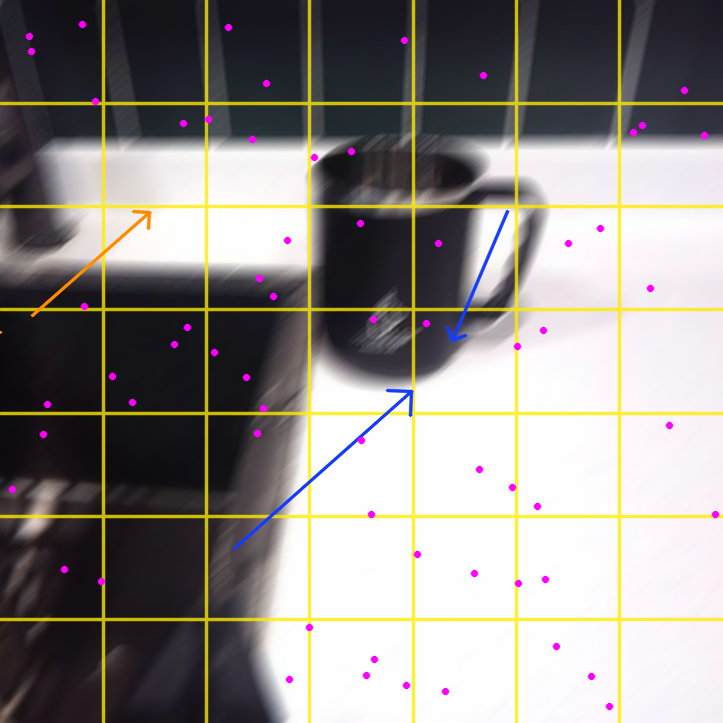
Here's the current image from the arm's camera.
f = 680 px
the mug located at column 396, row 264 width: 112 millimetres
